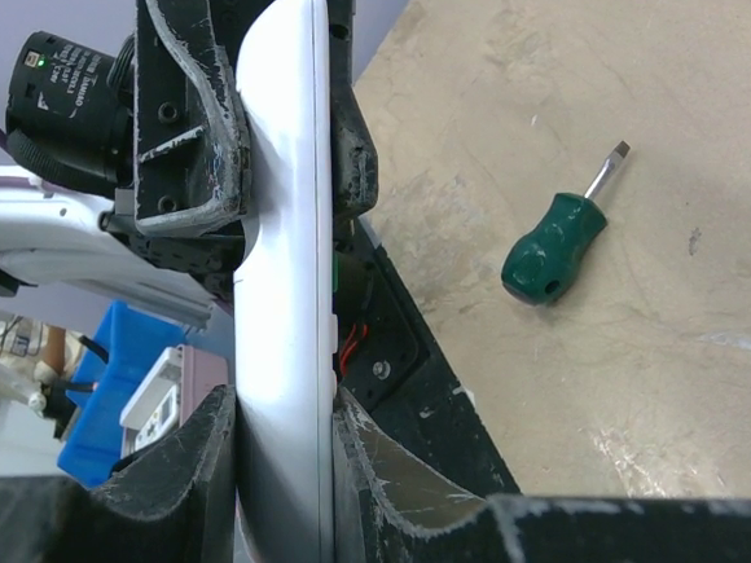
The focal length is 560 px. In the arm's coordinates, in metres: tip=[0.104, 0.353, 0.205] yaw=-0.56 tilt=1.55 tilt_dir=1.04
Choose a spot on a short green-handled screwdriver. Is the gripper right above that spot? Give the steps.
Short green-handled screwdriver: pixel (540, 268)
Spot straight below the gripper: (674, 527)
Gap right in the image ≈ 0.005 m (measured in the arm's xy plane; from this camera angle, the point appears left of the landing spot)
Gap up in the image ≈ 0.124 m
Image right, in the arm's axes = (cos(yaw), sin(yaw)) = (cos(-0.56), sin(-0.56)) = (0.847, -0.531)
Image up, in the arm's axes = (-sin(yaw), cos(yaw)) = (0.531, 0.847)
Move = gap right · image right + gap up · image up = 0.005 · (0.847, -0.531) + 0.124 · (0.531, 0.847) = (0.070, 0.102) m
New position = tip + move = (0.104, 0.353) + (0.070, 0.102) = (0.174, 0.455) m
Length of the move = √(0.070² + 0.102²) = 0.124 m
Lined up (within 0.02 m)? 0.124 ≥ 0.02, so no
